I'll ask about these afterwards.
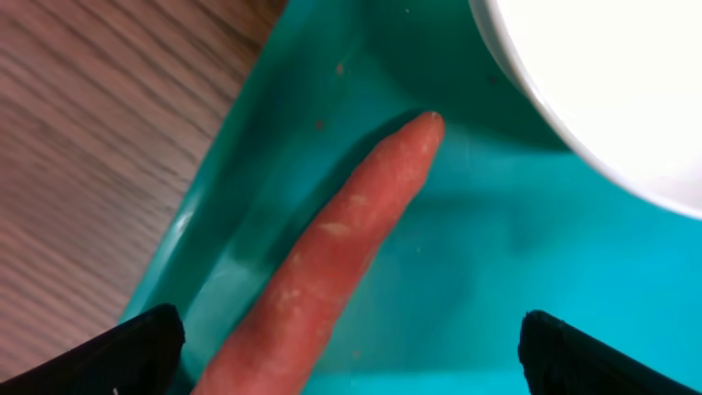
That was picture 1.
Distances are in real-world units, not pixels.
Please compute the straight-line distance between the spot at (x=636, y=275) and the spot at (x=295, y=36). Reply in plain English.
It's about 13.1 cm.
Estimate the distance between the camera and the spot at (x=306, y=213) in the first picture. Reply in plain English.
Around 11.0 cm.
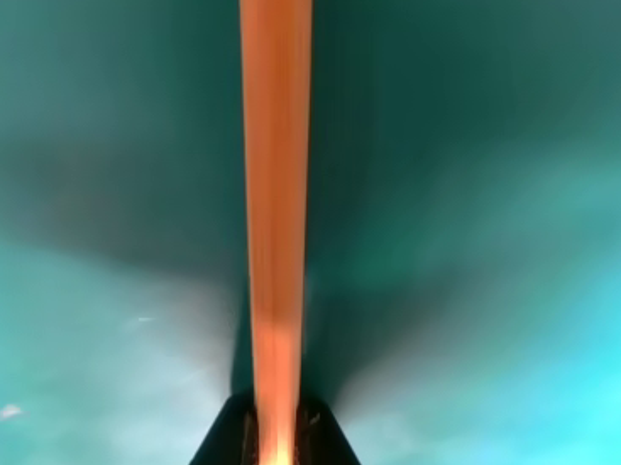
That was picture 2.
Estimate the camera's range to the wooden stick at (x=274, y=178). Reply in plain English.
About 6.8 cm from the camera.
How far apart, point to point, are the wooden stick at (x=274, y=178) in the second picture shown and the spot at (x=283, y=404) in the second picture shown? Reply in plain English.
It's about 3.8 cm.
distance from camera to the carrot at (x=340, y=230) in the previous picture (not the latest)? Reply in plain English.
It's 9.3 cm away.
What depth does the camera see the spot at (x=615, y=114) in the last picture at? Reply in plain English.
6.6 cm, roughly.
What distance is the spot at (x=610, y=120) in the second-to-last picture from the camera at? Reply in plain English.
Looks like 8.7 cm.
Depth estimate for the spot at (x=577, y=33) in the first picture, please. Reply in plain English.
8.8 cm or so.
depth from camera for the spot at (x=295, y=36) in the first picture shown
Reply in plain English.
9.3 cm or so.
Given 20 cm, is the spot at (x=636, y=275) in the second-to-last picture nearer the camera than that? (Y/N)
Y
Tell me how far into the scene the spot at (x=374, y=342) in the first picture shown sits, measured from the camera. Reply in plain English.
12.7 cm.
